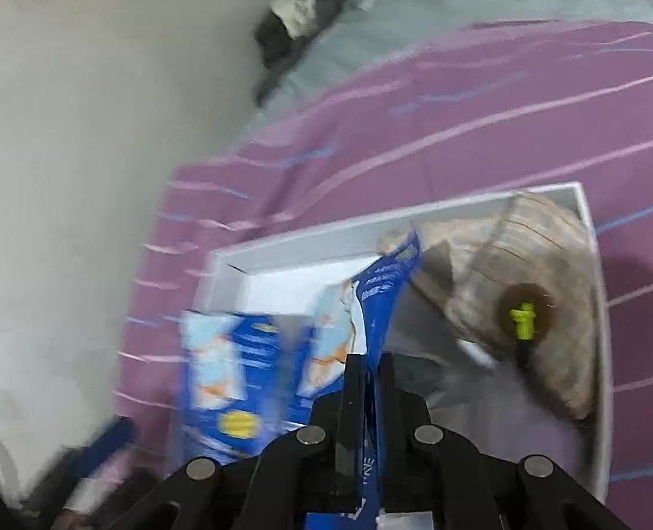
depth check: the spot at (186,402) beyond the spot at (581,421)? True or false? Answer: true
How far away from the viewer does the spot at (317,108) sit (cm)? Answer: 30.0 centimeters
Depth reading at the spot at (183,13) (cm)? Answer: 53.7 centimeters
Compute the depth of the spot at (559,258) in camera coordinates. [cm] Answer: 11.9 centimeters
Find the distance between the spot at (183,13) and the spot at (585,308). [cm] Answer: 77.5 centimeters
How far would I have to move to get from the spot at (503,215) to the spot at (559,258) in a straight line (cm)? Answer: 3.7 centimeters
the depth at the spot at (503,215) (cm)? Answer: 14.8 centimeters
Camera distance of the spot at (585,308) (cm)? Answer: 10.8 centimeters
